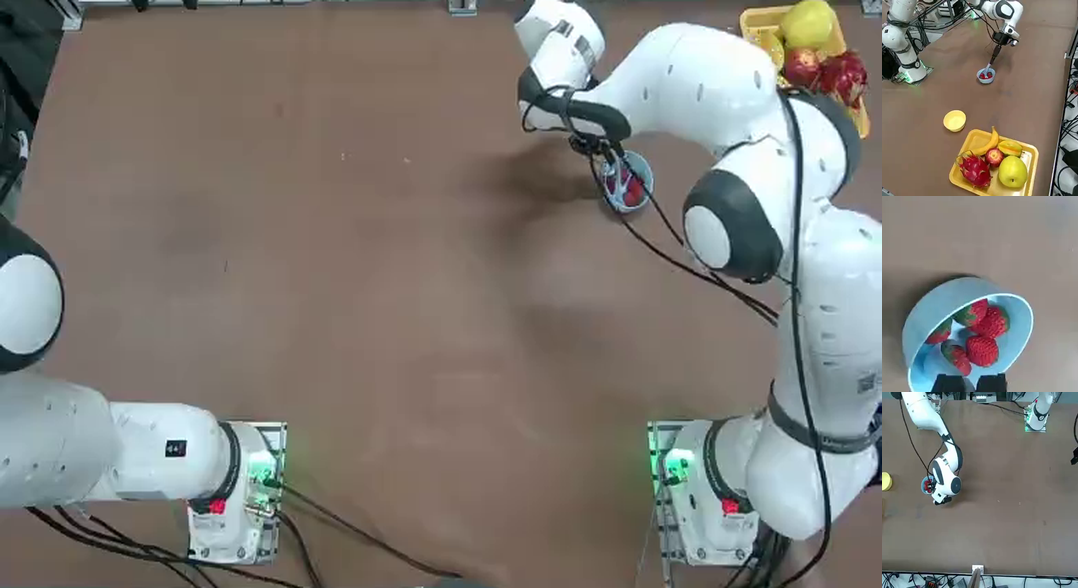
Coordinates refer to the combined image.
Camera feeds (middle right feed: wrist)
Given the spot at (959, 211) and the blue bowl at (966, 332), return the one closer to the camera. Reply in plain English.
Answer: That's the spot at (959, 211).
Camera-to-spot at (965, 281) range? Reply in plain English.
Answer: I'd estimate 0.227 meters.
The spot at (1065, 332) nearer to the lens than the spot at (891, 285)? Answer yes or no.
Answer: no
What distance separates the spot at (1007, 225) from the camera? Reply in plain English.
Answer: The camera is 0.248 meters from the spot at (1007, 225).
Judging from the image, how far is the spot at (932, 279) from the blue bowl at (966, 332)? Reply in plain English.
Answer: ~0.064 meters
